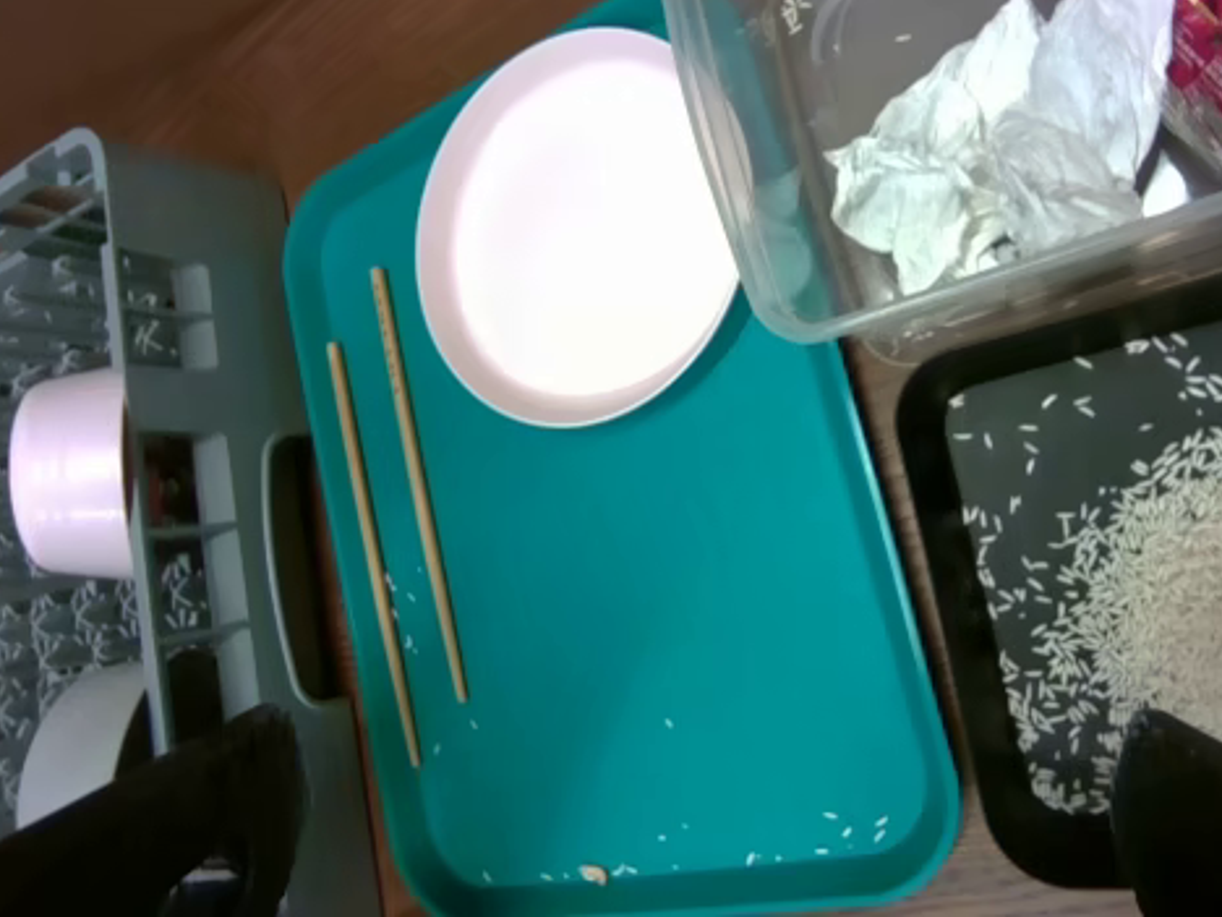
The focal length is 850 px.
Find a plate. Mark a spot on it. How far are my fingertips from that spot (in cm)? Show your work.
Where the fingertips would meet: pixel (703, 754), depth: about 9.5 cm
Plate: pixel (575, 265), depth: about 40.9 cm
Ahead = object depth - fingertip depth = 40.9 - 9.5 = 31.4 cm
Right of the fingertips: about -6.2 cm
Down from the fingertips: about -12.1 cm
Distance = sqrt(ahead^2 + right^2 + down^2) = sqrt(31.4^2 + (-6.2)^2 + (-12.1)^2) = 34.2 cm
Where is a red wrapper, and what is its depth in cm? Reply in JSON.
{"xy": [1220, 71], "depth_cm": 26.0}
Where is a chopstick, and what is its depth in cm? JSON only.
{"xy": [379, 275], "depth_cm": 46.9}
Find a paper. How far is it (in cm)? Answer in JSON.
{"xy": [988, 173], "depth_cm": 29.4}
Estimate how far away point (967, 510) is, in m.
0.327
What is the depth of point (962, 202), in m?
0.303
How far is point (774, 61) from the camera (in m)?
0.357
